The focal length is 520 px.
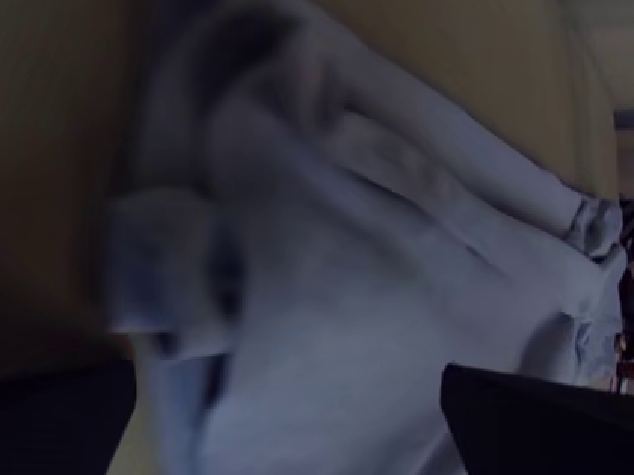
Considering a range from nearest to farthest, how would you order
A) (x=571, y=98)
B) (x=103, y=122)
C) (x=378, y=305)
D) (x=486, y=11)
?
(x=103, y=122) < (x=378, y=305) < (x=486, y=11) < (x=571, y=98)

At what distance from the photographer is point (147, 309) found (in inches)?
4.41

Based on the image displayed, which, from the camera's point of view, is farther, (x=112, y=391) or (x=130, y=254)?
(x=130, y=254)

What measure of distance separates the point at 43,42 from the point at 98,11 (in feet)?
0.056

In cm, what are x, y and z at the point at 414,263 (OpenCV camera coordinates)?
(3.6, 0.9, 19.2)

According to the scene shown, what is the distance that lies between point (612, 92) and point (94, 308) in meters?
0.960

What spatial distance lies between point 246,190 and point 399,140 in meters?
0.069

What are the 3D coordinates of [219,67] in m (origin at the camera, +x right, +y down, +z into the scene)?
(-0.025, -0.044, 0.128)

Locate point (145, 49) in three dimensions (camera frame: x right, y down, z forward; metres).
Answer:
(-0.041, -0.046, 0.116)

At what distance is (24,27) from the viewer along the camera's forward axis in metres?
0.090

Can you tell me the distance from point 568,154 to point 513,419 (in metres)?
0.480

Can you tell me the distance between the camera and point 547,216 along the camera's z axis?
377mm

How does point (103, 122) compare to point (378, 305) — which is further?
point (378, 305)

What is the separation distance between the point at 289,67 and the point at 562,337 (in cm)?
33.7

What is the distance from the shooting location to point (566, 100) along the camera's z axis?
49.8 centimetres

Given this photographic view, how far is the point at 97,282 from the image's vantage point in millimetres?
108

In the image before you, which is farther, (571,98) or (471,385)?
(571,98)

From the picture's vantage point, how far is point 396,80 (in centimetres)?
19.2

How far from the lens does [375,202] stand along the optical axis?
170 mm

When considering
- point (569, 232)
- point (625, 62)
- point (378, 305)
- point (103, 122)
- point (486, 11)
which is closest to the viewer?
point (103, 122)

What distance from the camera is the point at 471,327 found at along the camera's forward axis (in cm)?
23.8

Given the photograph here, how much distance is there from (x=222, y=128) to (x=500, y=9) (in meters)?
0.296

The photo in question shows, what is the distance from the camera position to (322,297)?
6.04 inches
